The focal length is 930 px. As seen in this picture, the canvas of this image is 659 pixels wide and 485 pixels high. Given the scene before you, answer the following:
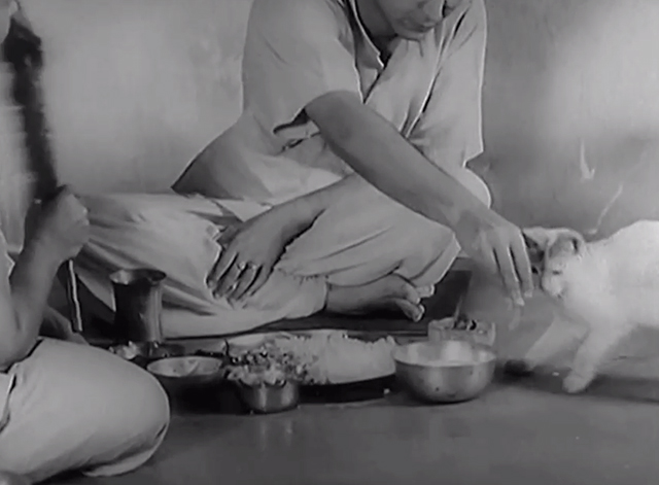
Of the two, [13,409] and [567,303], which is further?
[567,303]

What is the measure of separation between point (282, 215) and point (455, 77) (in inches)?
17.2

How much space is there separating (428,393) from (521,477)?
28 centimetres

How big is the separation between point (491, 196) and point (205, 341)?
0.66m

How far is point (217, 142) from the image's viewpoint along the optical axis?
1866 mm

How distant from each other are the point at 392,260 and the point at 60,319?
0.69m

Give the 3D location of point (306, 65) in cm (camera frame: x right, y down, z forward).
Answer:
(-4, -34, 180)

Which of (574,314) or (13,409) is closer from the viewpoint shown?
(13,409)

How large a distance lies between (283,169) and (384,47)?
0.31 m

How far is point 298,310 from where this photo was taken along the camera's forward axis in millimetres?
1934

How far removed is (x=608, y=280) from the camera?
6.00 ft

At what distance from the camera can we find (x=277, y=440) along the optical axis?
1.80 meters

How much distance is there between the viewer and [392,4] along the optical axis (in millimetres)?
1809

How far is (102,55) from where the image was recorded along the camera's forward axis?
1.84 m

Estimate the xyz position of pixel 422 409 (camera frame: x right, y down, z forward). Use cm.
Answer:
(19, 34, 189)

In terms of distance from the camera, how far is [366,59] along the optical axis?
1.83 metres

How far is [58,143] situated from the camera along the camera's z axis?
1868 millimetres

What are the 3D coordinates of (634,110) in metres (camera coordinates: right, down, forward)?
(0.59, -0.25, 1.80)

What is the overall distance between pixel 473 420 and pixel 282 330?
17.0 inches

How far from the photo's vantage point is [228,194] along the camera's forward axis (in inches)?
74.0
